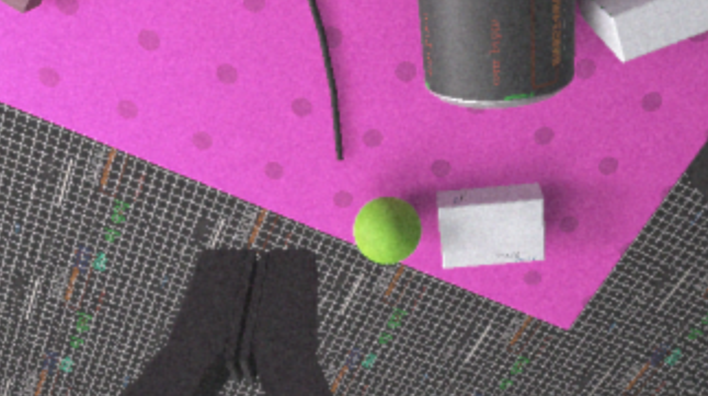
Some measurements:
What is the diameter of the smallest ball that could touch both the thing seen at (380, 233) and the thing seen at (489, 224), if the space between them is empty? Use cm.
1.1
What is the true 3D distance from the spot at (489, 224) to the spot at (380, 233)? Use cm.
6.5
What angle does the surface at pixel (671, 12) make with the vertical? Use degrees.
90
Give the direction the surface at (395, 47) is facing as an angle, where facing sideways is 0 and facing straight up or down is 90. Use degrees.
90
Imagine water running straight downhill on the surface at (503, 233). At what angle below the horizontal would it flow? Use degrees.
0
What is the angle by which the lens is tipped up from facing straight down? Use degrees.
28
